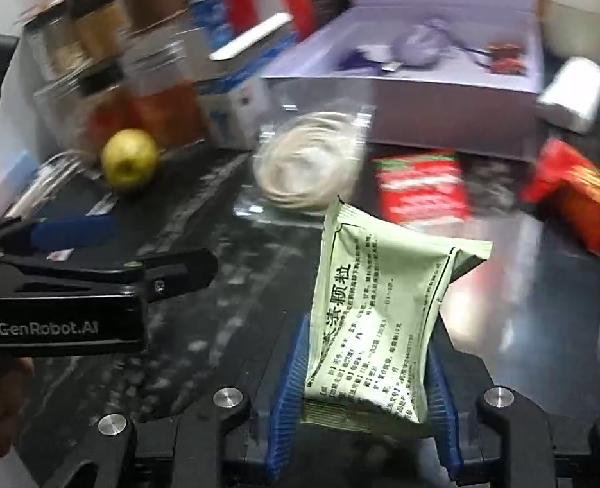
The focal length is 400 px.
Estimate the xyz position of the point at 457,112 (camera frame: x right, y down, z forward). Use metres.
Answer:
(0.111, -0.094, 0.255)

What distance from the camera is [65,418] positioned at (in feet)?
0.657

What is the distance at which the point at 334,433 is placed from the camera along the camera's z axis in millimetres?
166

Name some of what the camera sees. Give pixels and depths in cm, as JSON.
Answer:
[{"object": "box", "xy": [435, 81], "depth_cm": 24.6}, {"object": "pale green sachet", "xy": [378, 305], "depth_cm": 11.4}]

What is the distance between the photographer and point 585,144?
0.250m

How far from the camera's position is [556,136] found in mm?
265

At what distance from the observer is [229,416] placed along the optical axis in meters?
0.074

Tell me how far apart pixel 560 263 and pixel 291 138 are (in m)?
0.198

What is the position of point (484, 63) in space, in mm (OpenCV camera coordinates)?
(198, -199, 367)

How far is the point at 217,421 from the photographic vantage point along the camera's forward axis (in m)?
0.073

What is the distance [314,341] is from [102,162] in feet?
0.982

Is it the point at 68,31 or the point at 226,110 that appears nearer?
the point at 226,110

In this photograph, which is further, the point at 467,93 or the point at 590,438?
the point at 467,93

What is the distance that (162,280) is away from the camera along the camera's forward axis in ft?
0.453

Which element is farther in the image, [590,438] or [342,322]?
[342,322]

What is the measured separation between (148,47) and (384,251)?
301mm

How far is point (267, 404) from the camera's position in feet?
0.256

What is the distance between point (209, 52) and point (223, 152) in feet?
0.324
